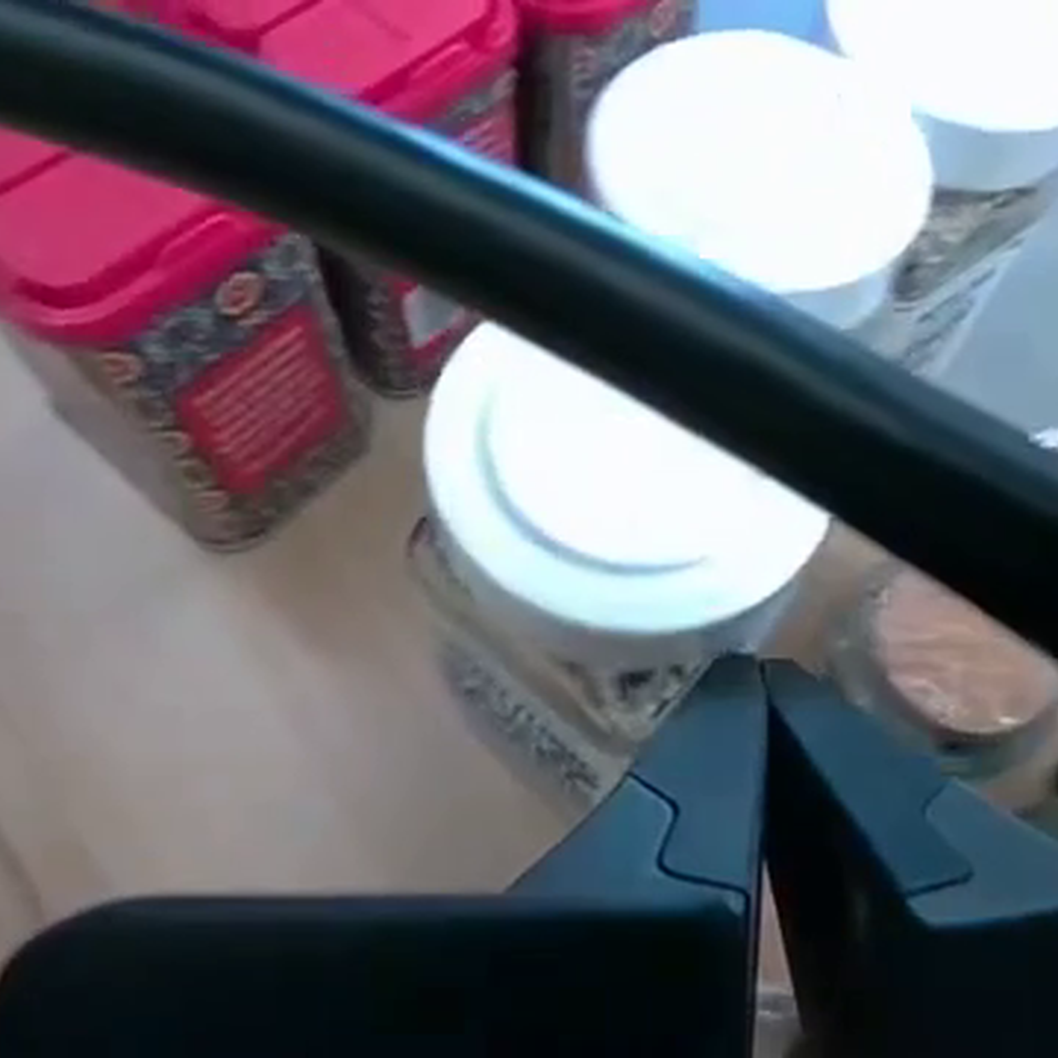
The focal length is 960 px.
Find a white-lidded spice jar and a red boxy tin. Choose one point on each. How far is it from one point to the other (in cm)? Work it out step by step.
White-lidded spice jar: pixel (759, 163), depth ≈ 11.9 cm
Red boxy tin: pixel (160, 298), depth ≈ 13.7 cm
Difference in the image plane ≈ 8.6 cm
Depth difference = 13.7 − 11.9 = 1.8 cm
Total distance = √(difference in the image plane² + depth difference²) = √(8.6² + 1.8²) = 8.8 cm
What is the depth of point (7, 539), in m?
0.197
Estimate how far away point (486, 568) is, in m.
0.093
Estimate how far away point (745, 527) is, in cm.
9.7
